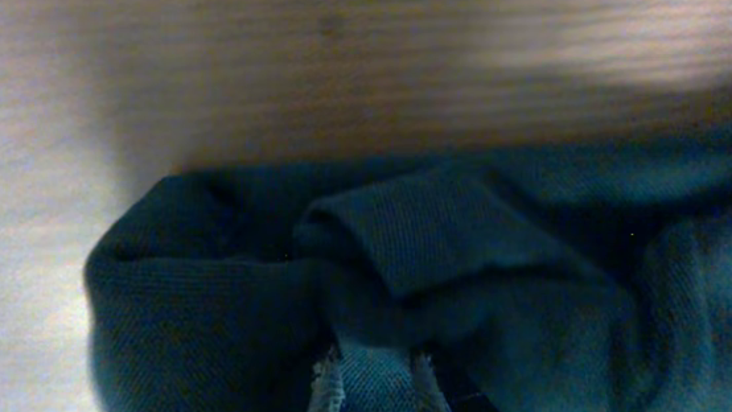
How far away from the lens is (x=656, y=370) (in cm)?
9.7

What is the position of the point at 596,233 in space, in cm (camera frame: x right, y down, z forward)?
(5.9, 0.7, 10.7)

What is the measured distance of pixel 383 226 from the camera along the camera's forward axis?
9.4cm

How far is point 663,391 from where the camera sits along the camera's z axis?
0.313 ft

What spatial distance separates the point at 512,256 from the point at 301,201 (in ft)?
0.168

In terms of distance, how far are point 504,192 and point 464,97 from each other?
0.025m

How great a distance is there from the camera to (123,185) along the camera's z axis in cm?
10.5

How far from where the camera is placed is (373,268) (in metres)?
0.094

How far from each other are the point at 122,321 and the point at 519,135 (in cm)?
9.8

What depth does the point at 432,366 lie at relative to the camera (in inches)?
3.10

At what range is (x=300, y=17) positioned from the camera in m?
0.095

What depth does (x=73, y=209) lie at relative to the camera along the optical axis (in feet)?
0.348

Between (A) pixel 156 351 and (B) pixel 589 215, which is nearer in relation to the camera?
(A) pixel 156 351

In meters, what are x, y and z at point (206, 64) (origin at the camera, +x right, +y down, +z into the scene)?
(-0.036, -0.032, 0.097)

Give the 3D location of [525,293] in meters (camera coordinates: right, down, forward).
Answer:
(0.037, 0.020, 0.098)

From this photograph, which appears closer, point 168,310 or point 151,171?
point 168,310

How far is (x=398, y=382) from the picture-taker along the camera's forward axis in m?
0.092

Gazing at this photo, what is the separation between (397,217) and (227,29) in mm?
56

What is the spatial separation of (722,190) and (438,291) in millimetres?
78

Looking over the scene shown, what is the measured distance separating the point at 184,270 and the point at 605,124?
0.105 m
